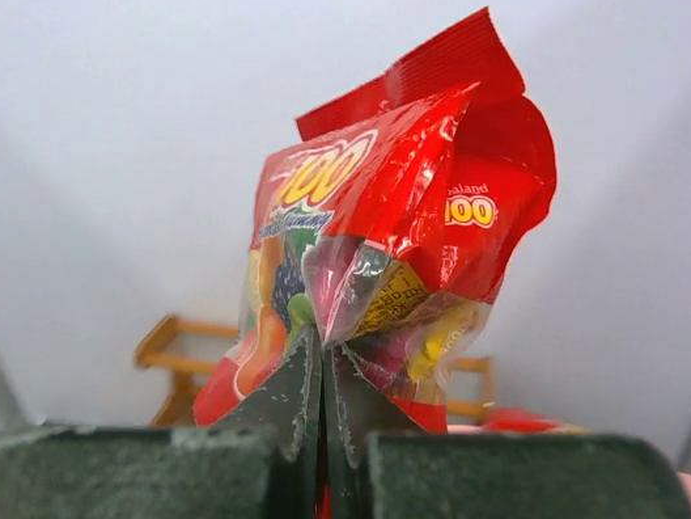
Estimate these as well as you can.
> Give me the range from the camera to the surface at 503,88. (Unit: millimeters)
approximately 143 mm
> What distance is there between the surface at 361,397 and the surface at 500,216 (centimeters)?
approximately 8.1 cm
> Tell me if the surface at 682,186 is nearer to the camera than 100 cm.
yes
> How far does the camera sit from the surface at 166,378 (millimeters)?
approximately 883 mm
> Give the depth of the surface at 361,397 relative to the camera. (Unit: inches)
approximately 3.6 in
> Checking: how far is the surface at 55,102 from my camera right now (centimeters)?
approximately 66.2 cm
